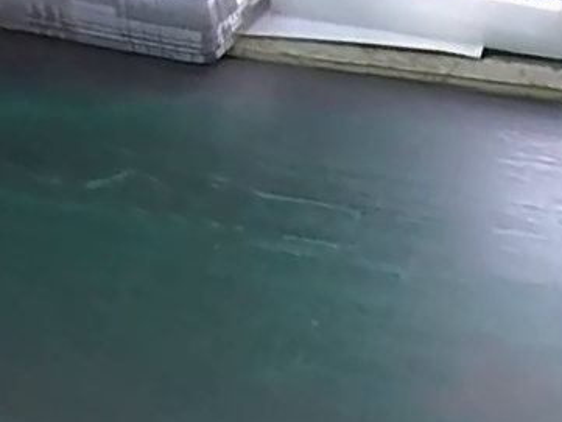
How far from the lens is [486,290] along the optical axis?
0.54 meters

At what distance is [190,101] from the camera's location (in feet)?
2.57

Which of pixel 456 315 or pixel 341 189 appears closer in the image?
pixel 456 315

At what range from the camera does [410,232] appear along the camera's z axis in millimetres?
594

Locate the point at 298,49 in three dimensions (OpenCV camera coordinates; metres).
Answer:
(0.015, -0.141, 0.783)

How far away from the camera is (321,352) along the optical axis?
512 mm

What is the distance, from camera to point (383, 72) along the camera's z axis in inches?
29.88

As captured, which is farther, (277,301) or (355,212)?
(355,212)

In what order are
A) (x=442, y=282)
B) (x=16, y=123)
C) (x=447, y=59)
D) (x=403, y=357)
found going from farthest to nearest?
(x=16, y=123) > (x=447, y=59) > (x=442, y=282) > (x=403, y=357)

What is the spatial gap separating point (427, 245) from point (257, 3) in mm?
354

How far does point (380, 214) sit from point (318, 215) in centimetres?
4.2

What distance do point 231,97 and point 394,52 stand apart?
0.15 meters

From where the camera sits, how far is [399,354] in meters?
0.50

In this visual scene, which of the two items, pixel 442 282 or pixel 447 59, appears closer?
pixel 442 282

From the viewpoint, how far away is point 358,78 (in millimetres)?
763

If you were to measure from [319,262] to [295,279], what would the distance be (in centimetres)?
2.3

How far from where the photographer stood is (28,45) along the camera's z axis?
84.6cm

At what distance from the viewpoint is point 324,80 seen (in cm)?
76.8

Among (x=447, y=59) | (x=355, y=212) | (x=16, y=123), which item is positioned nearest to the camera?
(x=355, y=212)

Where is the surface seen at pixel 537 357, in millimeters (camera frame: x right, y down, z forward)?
(141, 80, 499)

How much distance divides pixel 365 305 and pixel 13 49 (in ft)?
1.53

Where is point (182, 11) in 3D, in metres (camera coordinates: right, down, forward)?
(-0.084, -0.170, 0.771)

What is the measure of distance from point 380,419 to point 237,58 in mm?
423
